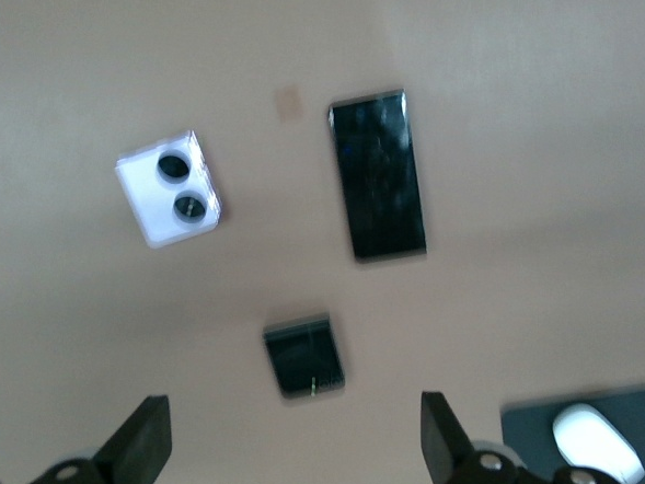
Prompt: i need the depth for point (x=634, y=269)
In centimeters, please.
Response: It's about 43.0 centimeters away.

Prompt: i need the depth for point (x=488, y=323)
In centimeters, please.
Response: It's about 44.7 centimeters away.

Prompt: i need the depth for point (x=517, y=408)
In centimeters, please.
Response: It's about 47.2 centimeters away.

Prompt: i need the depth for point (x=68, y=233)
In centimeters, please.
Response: It's about 42.8 centimeters away.

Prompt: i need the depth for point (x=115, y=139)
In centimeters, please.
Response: It's about 40.4 centimeters away.

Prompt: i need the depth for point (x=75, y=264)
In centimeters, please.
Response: It's about 43.7 centimeters away.

